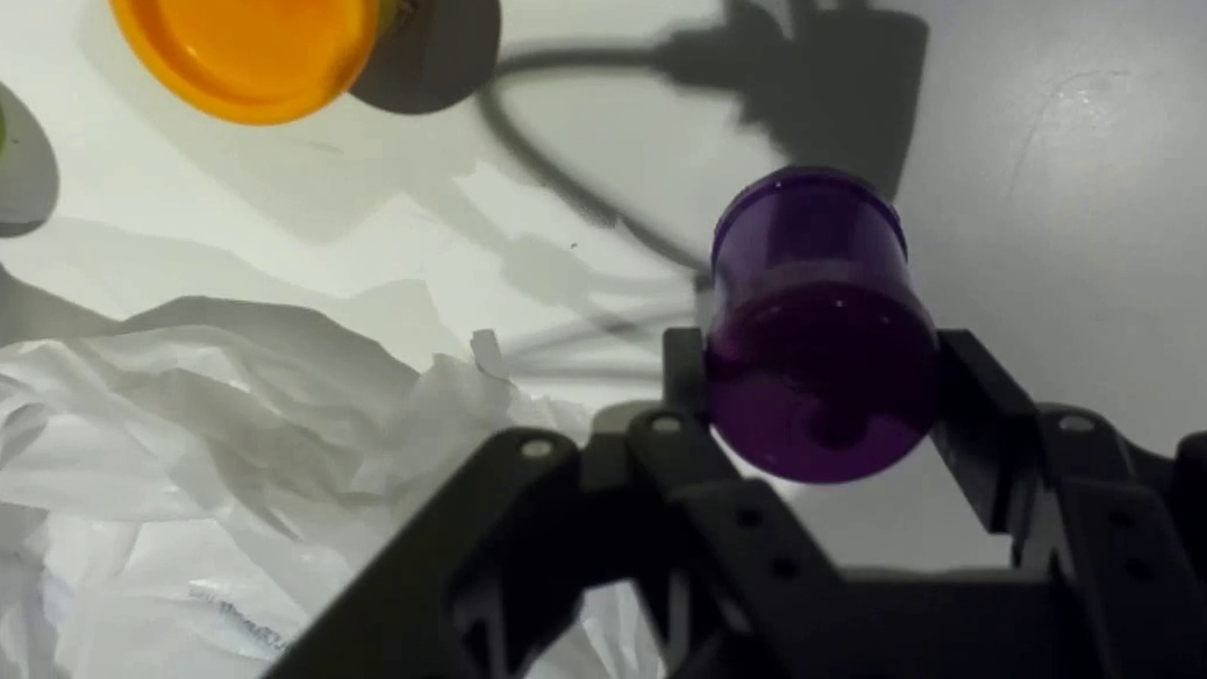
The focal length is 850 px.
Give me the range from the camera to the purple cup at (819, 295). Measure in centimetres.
14cm.
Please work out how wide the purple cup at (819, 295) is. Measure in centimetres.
4cm.
